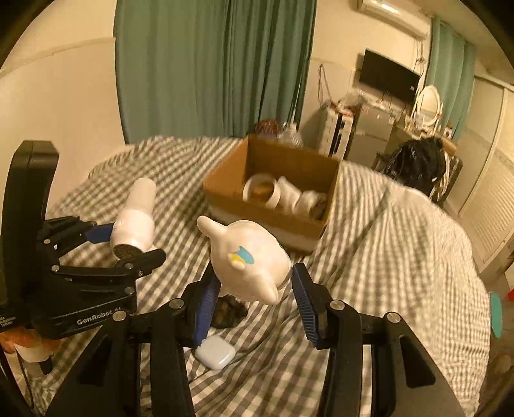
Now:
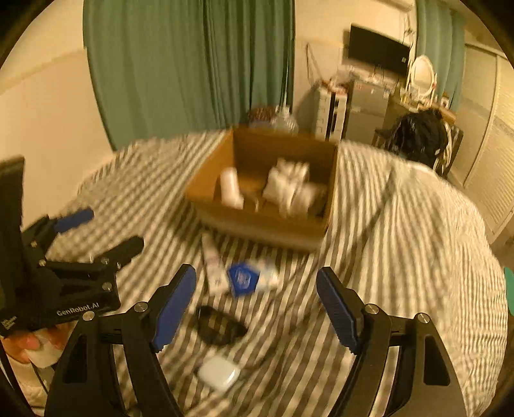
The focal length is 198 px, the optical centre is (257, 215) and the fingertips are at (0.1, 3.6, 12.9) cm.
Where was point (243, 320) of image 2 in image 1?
[242, 306]
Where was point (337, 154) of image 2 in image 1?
[338, 170]
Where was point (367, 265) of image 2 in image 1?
[356, 268]
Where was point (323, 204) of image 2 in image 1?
[322, 209]
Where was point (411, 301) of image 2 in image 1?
[393, 299]
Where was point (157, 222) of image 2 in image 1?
[171, 211]
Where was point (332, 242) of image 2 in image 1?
[326, 246]
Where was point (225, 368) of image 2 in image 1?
[222, 349]
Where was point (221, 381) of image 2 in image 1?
[217, 360]
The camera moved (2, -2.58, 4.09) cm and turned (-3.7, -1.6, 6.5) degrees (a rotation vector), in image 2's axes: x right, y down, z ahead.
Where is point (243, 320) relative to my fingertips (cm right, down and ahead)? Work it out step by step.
Match in image 1: (242, 306)
Lens distortion: too large to triangulate
Depth ≈ 26.3 cm
Right of the camera ≈ -2.0 cm
Down from the camera ≈ 15.5 cm
From the fingertips = (right, down, depth) - fingertips = (-2.0, 15.5, 26.3) - (0.1, 3.6, 12.9) = (-2.1, 11.9, 13.4) cm
Would the fingertips close on that exact spot? no
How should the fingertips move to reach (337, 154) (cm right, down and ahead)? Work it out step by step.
Match in image 1: (338, 170)
Lens distortion: small
Without the rotation = (338, 170) rotated by (3.7, 1.6, -6.5) degrees = (340, 146)
Parallax in y = 146 - 154 = -8 px, too small to triangulate
Depth ≈ 30.9 cm
Right of the camera ≈ 13.7 cm
Down from the camera ≈ -10.5 cm
From the fingertips = (right, down, depth) - fingertips = (13.7, -10.5, 30.9) - (0.1, 3.6, 12.9) = (13.6, -14.1, 18.0) cm
Would the fingertips close on that exact spot? no
